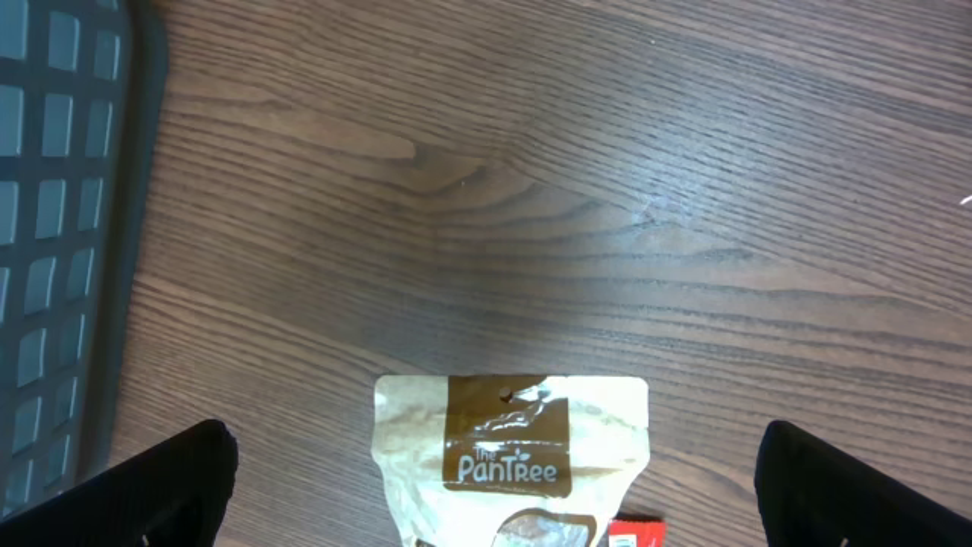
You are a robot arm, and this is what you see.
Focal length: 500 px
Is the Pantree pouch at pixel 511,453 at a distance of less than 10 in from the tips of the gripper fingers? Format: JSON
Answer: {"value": true}
